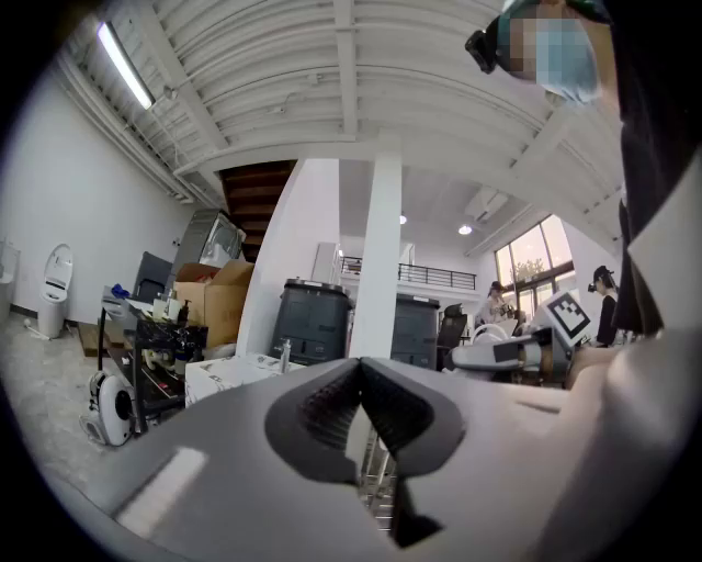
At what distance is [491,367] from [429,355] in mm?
1159

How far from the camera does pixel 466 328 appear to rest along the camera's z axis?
5.209 feet

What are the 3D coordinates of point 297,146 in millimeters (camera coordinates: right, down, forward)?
(-582, -1376, 1396)

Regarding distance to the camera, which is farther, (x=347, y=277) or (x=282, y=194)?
(x=347, y=277)

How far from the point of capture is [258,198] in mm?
2110

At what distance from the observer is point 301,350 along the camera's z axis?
3.554 ft

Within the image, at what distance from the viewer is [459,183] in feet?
12.654

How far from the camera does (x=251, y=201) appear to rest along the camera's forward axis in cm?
217.7

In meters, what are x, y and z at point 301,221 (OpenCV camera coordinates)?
(-0.590, -0.647, 1.744)

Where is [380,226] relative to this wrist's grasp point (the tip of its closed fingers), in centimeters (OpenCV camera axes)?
(15.5, -38.0, 88.7)

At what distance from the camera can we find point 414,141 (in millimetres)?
1275

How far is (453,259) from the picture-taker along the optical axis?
623.0cm

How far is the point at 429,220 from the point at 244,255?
5.868 meters

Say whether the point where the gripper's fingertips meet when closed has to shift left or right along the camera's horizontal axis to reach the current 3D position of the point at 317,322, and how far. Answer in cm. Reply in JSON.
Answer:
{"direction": "left", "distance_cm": 26.9}

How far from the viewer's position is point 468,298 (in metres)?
5.635

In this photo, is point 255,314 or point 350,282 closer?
point 255,314

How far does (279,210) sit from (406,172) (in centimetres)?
410.8

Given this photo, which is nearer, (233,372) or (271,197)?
(233,372)

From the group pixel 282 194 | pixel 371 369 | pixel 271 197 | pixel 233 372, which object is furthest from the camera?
pixel 271 197

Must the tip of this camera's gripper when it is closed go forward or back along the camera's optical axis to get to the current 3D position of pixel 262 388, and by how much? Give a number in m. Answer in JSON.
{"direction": "back", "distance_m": 0.048}

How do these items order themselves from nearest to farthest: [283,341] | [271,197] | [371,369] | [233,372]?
1. [371,369]
2. [233,372]
3. [283,341]
4. [271,197]

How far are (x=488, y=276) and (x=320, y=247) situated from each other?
6785 mm

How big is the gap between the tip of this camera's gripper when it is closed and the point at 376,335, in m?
0.757

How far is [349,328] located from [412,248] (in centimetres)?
590.7

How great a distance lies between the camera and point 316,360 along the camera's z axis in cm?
107.0

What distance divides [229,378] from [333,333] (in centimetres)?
74.3

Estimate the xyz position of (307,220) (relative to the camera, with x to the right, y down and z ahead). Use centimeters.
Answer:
(-56.7, -72.4, 192.3)
